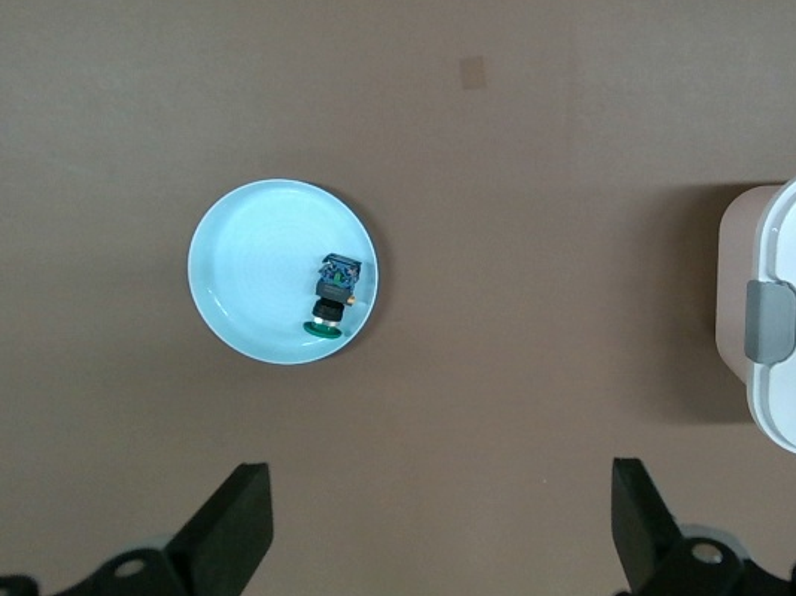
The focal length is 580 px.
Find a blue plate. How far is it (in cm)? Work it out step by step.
Location: (283, 271)
Edges: (187, 271), (379, 271)
Size in the image = 379 - 187 = 192 px
Physical size: about 18.8 cm
Depth = focal length * physical size / size in the image = 580 * 18.8 / 192 = 56.8 cm
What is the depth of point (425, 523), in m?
0.625
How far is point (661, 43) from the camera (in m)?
0.556
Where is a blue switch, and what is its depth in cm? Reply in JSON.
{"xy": [336, 292], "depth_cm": 55.4}
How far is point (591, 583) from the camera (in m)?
0.640
